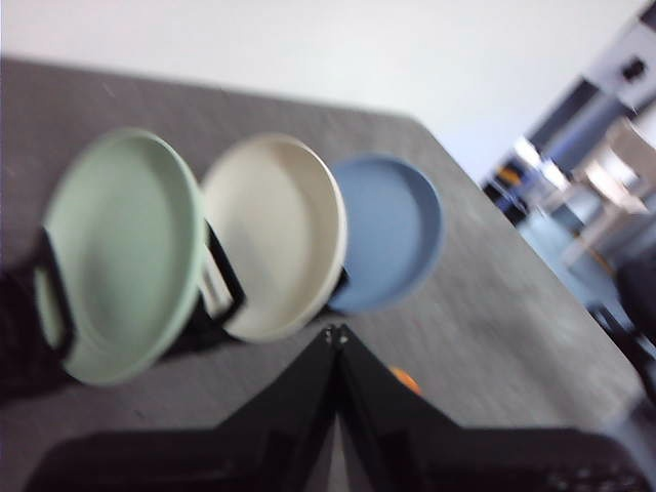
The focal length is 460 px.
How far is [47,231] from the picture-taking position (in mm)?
397

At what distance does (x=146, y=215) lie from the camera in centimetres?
37.8

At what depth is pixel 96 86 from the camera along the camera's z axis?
0.66 meters

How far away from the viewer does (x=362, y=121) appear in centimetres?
101.2

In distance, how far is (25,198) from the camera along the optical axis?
0.49 meters

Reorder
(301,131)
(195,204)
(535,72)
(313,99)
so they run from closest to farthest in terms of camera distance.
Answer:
(195,204) → (301,131) → (313,99) → (535,72)

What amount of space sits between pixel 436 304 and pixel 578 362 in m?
0.29

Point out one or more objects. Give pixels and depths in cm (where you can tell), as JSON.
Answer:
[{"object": "apple", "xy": [405, 379]}, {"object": "green plate", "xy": [120, 252], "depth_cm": 39.0}]

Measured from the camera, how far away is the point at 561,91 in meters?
1.45

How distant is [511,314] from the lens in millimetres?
783

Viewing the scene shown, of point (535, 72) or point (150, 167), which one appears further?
point (535, 72)

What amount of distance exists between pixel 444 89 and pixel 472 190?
283mm

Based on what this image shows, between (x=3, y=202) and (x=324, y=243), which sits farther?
(x=3, y=202)

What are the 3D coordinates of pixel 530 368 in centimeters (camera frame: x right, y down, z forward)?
(29.5, 18.5, 70.9)

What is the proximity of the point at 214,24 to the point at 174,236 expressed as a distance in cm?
50.4

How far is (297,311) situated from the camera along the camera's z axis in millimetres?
413

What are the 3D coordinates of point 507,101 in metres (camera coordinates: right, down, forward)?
(0.492, -0.415, 1.338)

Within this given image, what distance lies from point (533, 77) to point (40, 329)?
1.33 metres
